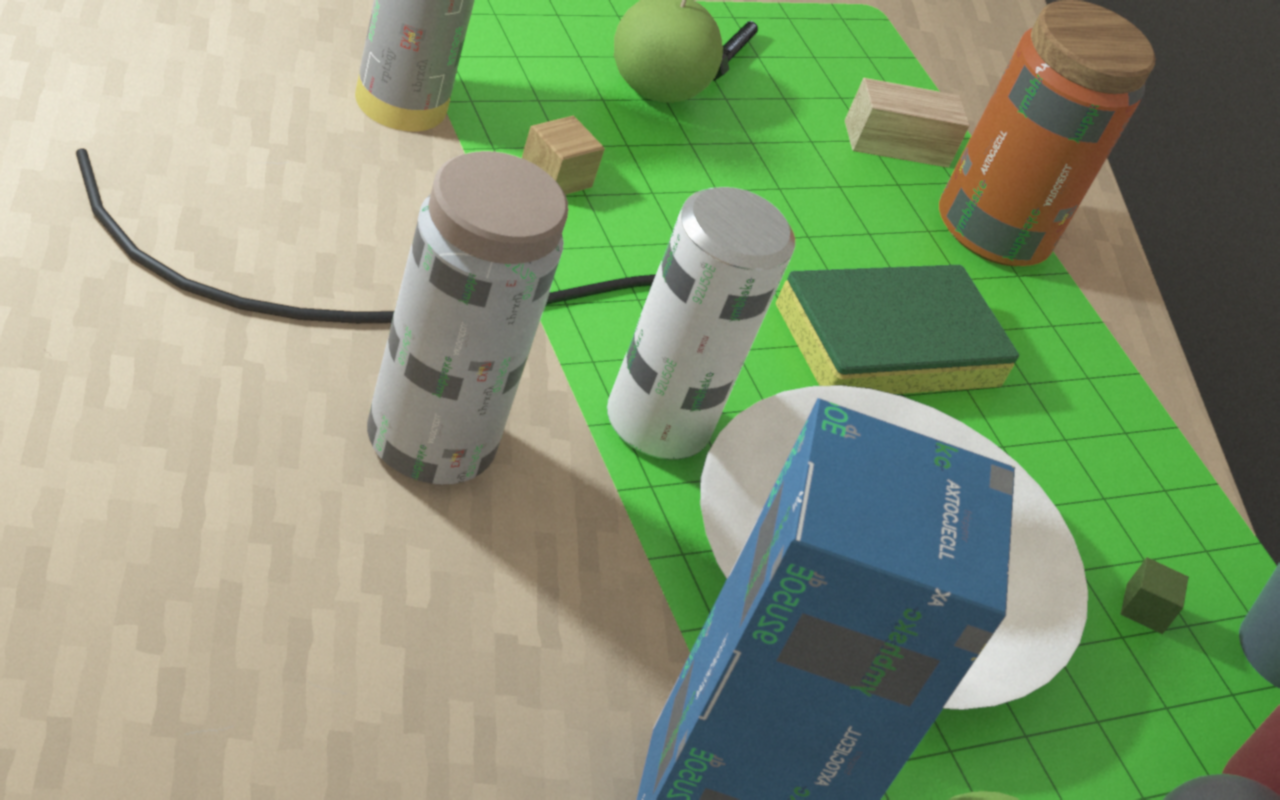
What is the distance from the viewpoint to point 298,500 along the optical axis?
2.615 ft

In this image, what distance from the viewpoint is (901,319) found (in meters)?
0.960

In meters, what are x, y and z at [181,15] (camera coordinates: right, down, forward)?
(-0.256, -0.214, 1.012)

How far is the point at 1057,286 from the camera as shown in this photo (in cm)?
106.3

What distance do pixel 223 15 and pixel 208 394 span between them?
294 mm

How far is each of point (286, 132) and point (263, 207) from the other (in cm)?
6.4

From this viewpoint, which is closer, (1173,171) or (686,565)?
(686,565)

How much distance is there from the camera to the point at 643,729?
2.504 feet

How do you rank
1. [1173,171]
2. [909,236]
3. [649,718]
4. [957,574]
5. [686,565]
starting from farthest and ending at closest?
[1173,171], [909,236], [686,565], [649,718], [957,574]

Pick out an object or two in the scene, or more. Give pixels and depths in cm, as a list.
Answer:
- jar [1046, 132]: 99.1 cm
- can [699, 321]: 80.8 cm

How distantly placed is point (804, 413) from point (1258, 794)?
0.278 metres

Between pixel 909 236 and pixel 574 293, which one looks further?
pixel 909 236

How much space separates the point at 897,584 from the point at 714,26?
553 millimetres

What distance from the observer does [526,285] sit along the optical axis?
73.9 centimetres

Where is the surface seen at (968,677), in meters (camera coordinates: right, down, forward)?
(0.148, 0.125, 0.815)

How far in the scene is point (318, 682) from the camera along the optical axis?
0.735m

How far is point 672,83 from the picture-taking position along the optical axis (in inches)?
41.26

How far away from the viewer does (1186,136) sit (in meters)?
2.806
